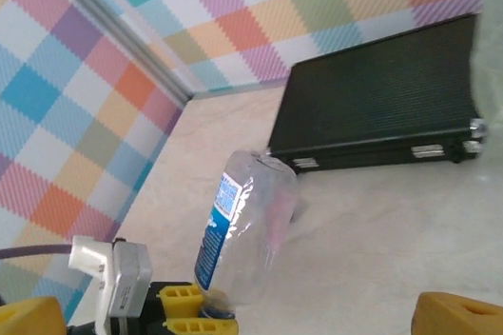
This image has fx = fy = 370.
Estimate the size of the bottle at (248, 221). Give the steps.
Real size ≈ 14.4 cm
Endpoints: (218, 317), (269, 156)
Apparent size = sqrt((269 - 218)^2 + (317 - 156)^2) = 169 px
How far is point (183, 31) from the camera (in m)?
0.807
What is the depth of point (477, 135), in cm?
41.0
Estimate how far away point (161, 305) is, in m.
0.312
